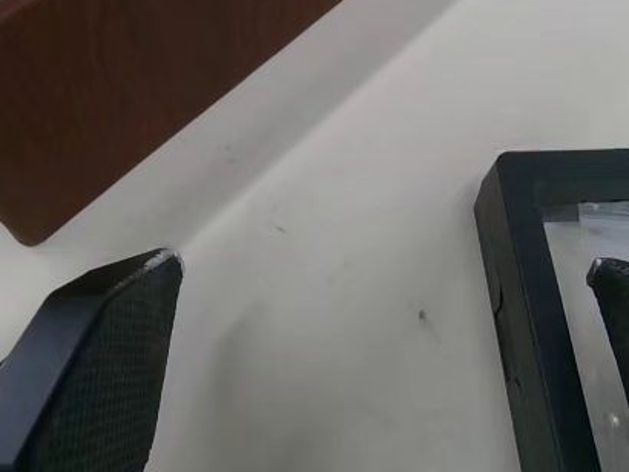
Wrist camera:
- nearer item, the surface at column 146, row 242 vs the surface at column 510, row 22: surface at column 146, row 242
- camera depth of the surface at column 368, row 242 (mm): 127
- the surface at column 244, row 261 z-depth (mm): 125
